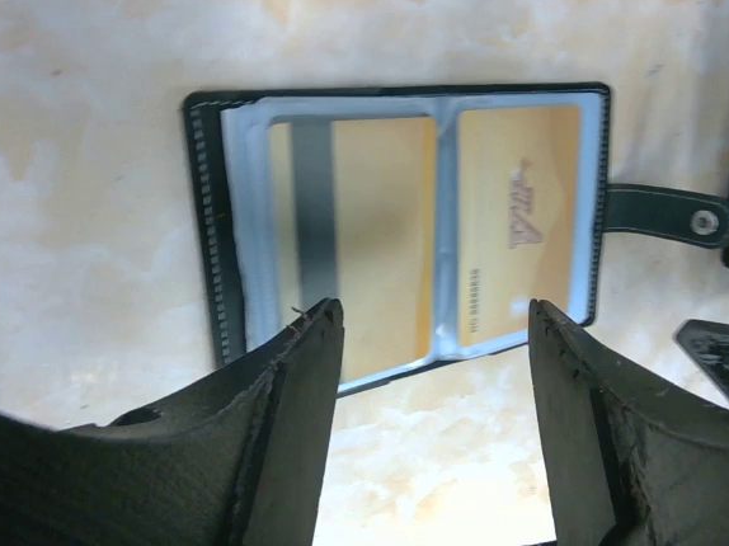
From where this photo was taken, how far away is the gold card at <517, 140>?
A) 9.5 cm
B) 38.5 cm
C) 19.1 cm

C

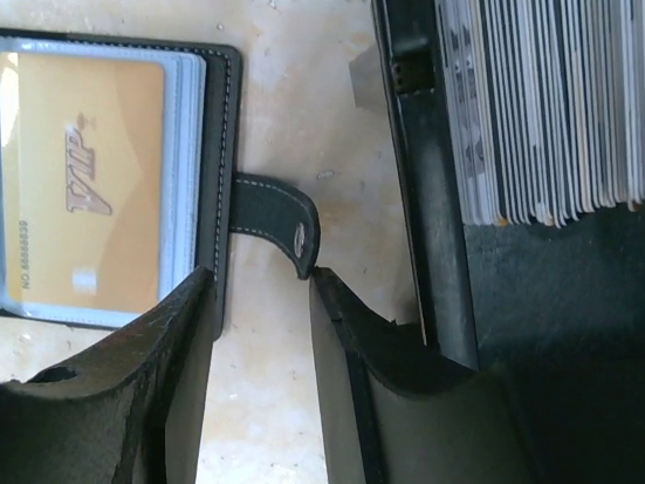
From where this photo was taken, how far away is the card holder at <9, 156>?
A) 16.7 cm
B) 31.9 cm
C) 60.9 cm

A

